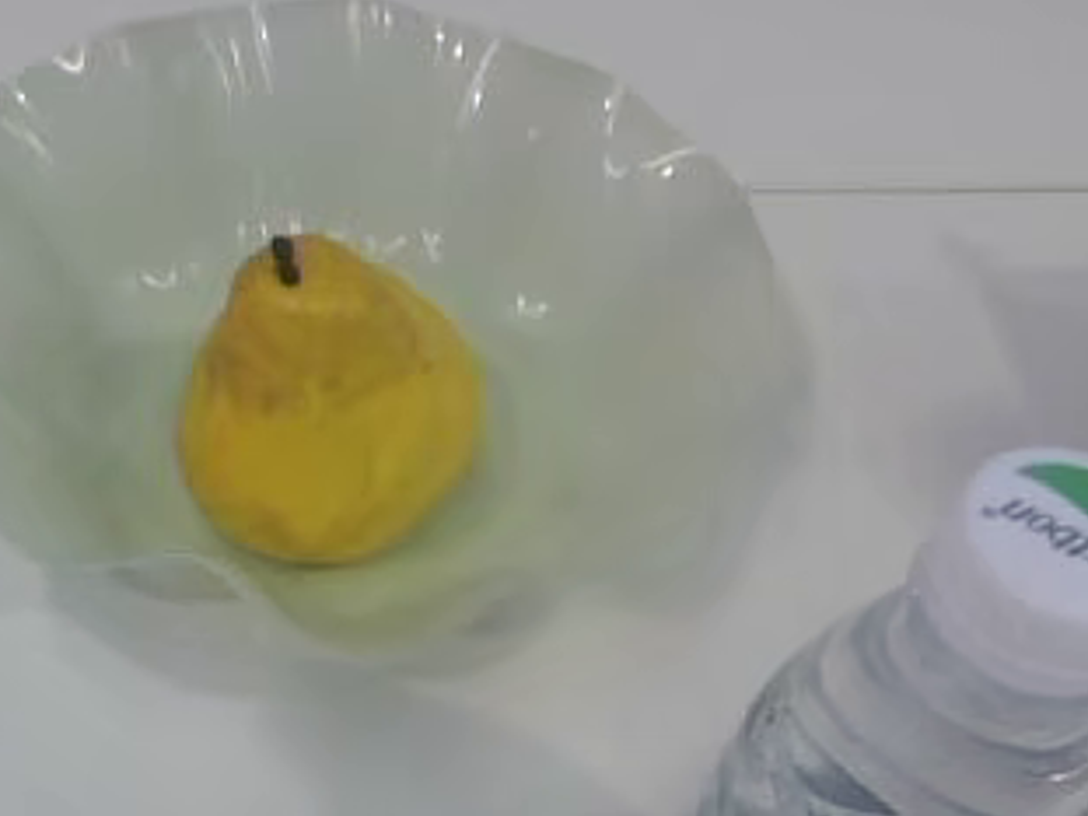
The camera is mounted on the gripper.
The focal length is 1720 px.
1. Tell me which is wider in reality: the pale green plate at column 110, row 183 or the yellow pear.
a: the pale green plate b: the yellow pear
a
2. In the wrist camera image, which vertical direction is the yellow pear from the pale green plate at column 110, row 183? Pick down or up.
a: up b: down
b
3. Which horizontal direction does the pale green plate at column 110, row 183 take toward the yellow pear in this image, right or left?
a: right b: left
a
